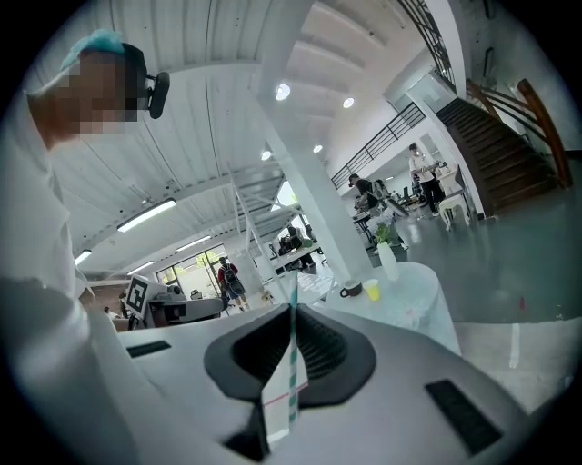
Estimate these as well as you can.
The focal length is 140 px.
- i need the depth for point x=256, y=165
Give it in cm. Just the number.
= 114.2
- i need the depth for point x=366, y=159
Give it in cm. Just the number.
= 486.5
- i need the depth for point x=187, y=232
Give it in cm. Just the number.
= 350.5
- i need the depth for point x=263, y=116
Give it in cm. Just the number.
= 104.4
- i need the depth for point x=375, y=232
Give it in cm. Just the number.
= 57.2
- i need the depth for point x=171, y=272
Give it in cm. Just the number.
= 401.1
